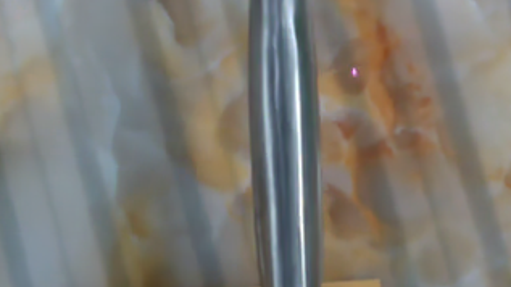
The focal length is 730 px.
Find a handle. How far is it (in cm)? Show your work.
Position in the image: (282, 65)
Edge pixels: (251, 154), (319, 151)
Size in pixels = √((319 - 251)² + (154 - 151)²) = 68 px
Real size ≈ 1.5 cm
Distance from the camera = focal length × real size / size in pixels = 730 × 1.5 / 68 = 16.1 cm
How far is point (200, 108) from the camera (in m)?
0.32
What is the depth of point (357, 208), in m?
0.32
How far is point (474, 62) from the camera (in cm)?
31.7
